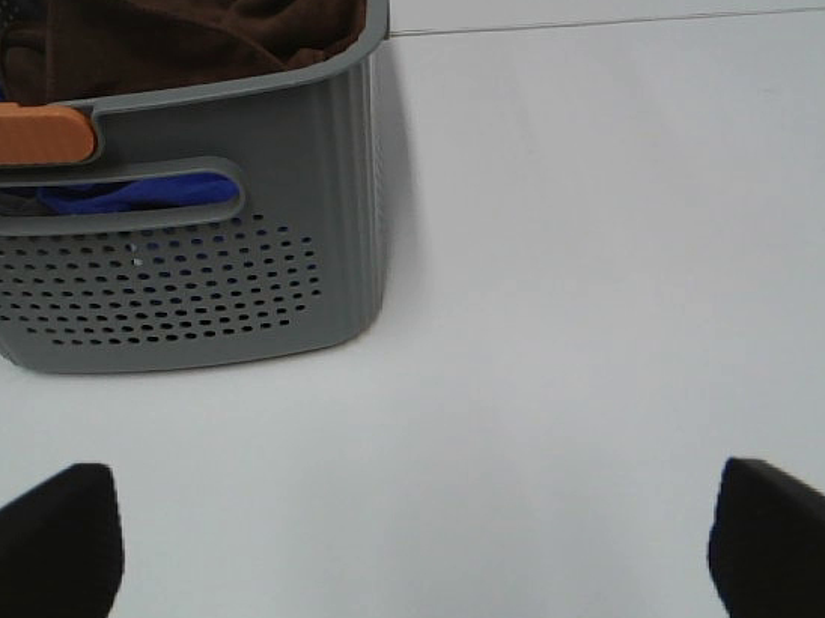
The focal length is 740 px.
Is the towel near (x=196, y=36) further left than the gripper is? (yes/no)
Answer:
Yes.
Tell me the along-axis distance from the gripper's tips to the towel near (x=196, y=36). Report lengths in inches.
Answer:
Approximately 15.8 in.
